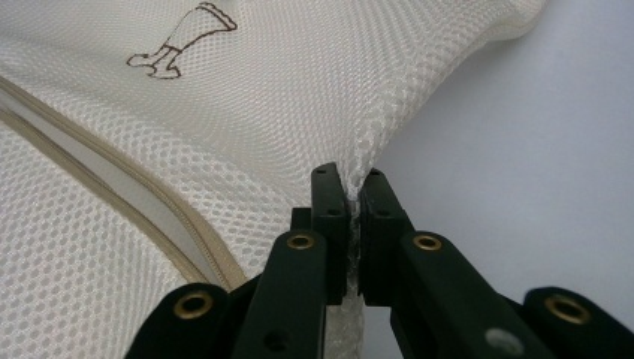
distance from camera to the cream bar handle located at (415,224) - no cream bar handle in view
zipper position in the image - (112,186)
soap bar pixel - not in view
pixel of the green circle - not in view
